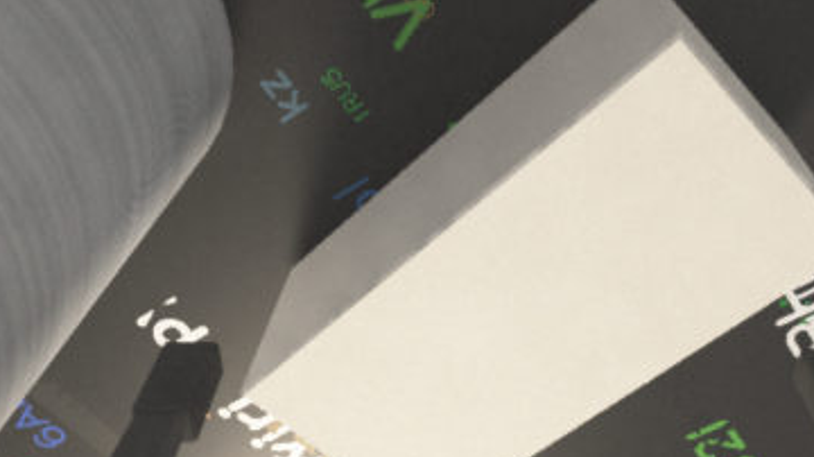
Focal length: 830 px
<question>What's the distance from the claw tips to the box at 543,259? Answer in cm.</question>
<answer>roughly 2.2 centimeters</answer>
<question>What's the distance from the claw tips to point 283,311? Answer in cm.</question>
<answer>roughly 7.5 centimeters</answer>
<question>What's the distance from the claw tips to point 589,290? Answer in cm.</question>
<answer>roughly 2.5 centimeters</answer>
